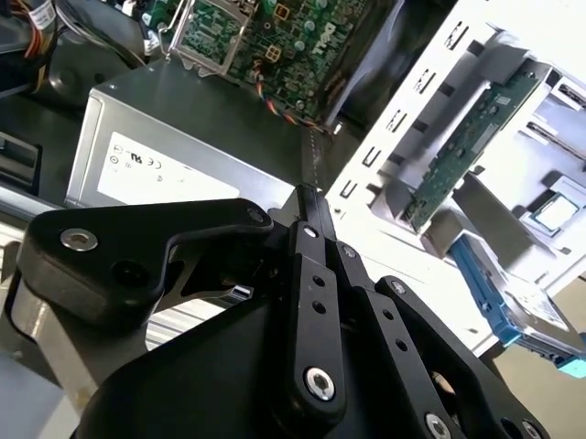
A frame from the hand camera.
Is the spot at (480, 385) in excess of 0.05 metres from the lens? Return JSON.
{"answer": true}
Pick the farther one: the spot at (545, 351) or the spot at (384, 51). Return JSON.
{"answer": "spot at (545, 351)"}
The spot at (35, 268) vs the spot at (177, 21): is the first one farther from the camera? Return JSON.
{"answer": false}
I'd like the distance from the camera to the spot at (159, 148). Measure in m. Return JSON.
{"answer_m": 0.21}
